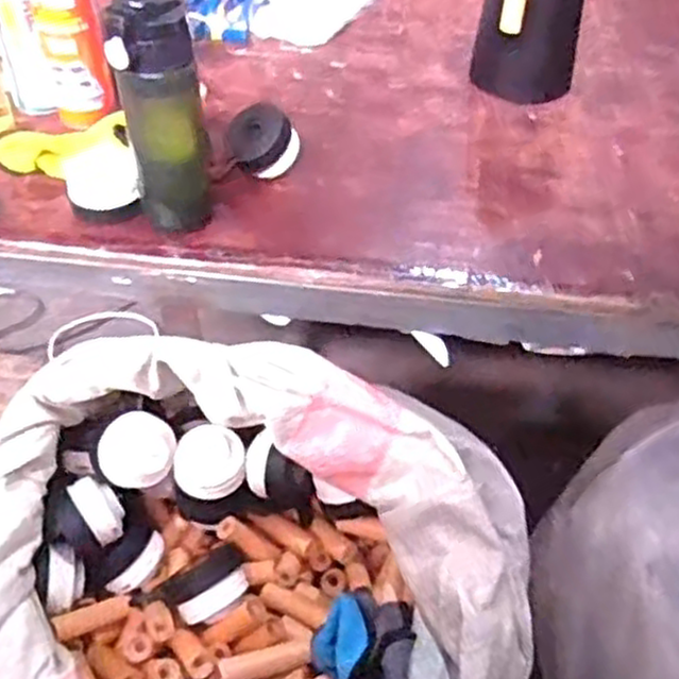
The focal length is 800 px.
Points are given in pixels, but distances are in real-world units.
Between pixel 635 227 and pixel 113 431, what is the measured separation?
553mm

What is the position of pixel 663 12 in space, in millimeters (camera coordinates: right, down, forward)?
(487, -491, 1144)

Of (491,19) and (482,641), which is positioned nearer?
(482,641)

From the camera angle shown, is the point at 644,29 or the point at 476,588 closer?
the point at 476,588

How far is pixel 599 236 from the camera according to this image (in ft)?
2.569

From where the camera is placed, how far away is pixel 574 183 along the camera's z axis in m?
0.847

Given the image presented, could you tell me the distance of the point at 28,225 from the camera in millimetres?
796

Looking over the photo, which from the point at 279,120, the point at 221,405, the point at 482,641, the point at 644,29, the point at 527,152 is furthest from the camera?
the point at 644,29

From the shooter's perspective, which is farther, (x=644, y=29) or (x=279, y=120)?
(x=644, y=29)

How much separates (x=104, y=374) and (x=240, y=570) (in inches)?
8.83

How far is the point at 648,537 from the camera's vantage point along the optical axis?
71.4 cm

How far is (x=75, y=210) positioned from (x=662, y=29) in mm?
844

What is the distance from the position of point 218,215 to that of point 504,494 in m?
0.398

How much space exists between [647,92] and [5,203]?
77.1 centimetres

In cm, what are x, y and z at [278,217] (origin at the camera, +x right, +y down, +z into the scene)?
(-6.2, -12.6, 81.9)

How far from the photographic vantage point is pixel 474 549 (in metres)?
0.664

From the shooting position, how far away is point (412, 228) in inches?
31.38

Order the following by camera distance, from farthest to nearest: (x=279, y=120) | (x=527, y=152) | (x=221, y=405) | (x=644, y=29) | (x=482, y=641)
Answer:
(x=644, y=29) > (x=527, y=152) > (x=279, y=120) > (x=221, y=405) > (x=482, y=641)

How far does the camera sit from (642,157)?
34.81 inches

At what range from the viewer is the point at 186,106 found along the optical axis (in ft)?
2.293

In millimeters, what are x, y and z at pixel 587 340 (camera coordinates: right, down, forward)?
(244, 1, 771)

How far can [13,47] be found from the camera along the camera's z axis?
34.45 inches

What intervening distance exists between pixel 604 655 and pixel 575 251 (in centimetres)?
37.7
